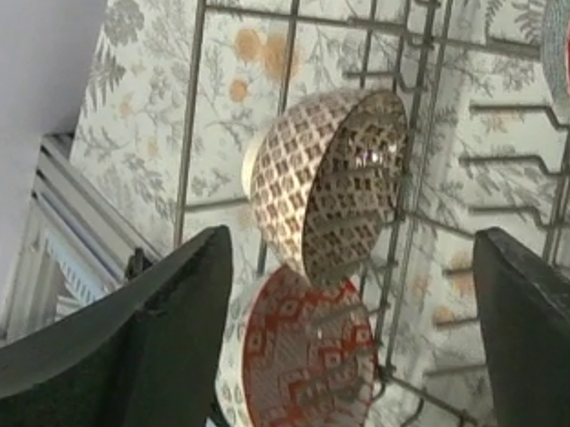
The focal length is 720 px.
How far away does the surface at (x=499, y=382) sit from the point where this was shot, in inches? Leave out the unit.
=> 4.9
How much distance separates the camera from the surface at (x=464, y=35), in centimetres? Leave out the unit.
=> 43.7
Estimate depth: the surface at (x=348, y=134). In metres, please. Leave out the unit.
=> 0.393
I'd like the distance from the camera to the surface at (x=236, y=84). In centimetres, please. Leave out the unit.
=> 59.1
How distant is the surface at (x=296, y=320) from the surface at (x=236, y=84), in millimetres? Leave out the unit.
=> 220
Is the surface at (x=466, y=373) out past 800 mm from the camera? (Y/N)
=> N
